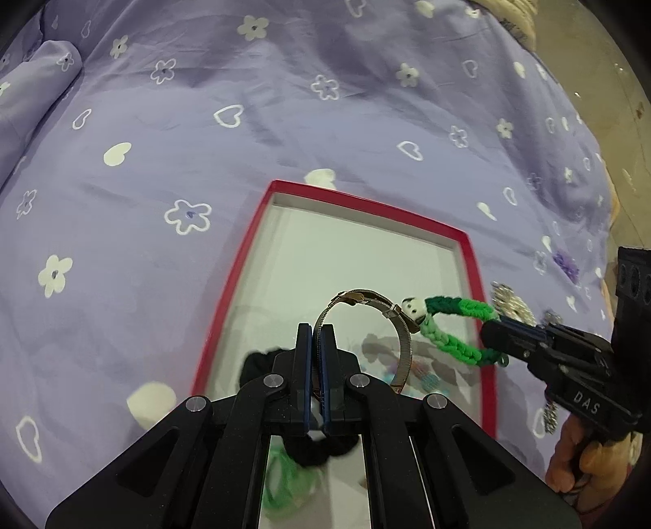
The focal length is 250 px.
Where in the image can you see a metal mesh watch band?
(401, 325)

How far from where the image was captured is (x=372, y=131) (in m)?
0.294

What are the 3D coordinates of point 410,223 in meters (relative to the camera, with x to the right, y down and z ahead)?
(0.098, -0.045, 0.239)

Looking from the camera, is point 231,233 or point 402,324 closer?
point 402,324

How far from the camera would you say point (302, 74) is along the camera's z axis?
267 mm

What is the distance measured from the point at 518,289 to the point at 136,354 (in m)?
0.407

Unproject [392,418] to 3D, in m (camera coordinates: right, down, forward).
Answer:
(0.023, 0.044, 0.061)

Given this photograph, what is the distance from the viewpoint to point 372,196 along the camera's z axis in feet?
0.862

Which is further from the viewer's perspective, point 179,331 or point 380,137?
point 380,137

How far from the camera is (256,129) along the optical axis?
254mm

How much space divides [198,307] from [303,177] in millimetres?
170

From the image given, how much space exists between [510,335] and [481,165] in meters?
0.360

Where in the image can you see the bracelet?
(456, 325)

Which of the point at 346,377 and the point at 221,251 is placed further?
the point at 221,251

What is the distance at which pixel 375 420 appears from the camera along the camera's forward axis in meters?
0.061

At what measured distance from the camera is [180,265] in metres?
0.171

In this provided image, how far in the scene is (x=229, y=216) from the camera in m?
0.205

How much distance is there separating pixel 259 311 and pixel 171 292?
0.066m

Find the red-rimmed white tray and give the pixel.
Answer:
(345, 261)

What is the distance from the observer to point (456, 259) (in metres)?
0.243
